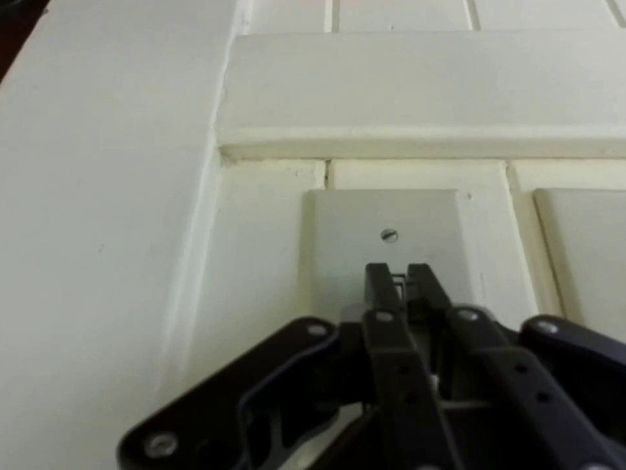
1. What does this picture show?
A black gripper is positioned in front of a pale wall plate held by a screw on white-painted paneling, with part of another plate at the right.
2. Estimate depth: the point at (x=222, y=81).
About 0.229 metres.
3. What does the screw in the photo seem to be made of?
The screw seems to be made of metal.
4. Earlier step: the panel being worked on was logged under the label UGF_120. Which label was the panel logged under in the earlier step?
The panel was logged under the label UGF_120.
